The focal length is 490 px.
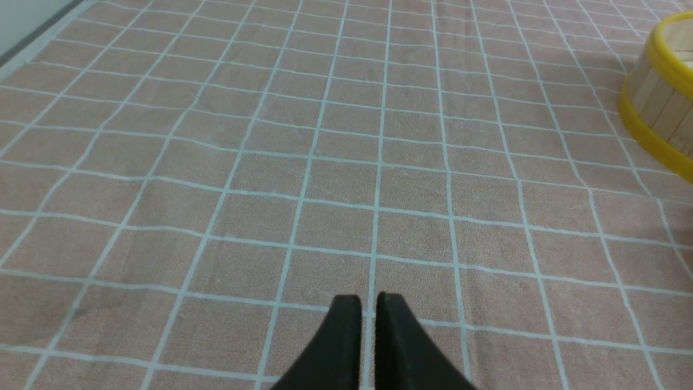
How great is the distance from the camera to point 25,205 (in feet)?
0.97

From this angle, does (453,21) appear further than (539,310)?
Yes

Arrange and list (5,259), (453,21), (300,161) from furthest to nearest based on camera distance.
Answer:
(453,21) > (300,161) > (5,259)

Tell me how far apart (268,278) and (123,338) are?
7.7cm

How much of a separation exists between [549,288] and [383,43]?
0.995ft

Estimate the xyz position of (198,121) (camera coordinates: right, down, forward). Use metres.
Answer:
(-0.114, -0.061, 0.374)

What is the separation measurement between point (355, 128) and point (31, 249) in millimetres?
230

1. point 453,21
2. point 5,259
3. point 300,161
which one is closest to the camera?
point 5,259

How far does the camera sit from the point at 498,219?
0.33m

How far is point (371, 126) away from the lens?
1.279 feet

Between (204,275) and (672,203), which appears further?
(672,203)

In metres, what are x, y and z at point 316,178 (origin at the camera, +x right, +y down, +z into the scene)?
(-0.022, -0.016, 0.339)

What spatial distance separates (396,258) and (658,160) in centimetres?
24.5

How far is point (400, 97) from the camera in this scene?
1.390ft

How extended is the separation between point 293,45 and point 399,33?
0.380 feet

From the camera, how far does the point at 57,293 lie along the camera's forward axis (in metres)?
0.25

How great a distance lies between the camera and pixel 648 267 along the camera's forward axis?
308mm

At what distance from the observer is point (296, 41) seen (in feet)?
1.57

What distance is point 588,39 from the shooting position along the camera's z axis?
1.766 feet

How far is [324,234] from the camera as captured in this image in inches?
11.90

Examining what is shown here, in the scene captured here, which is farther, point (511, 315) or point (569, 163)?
point (569, 163)

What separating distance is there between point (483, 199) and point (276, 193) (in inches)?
5.59

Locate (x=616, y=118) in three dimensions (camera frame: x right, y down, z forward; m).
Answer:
(0.232, -0.071, 0.426)
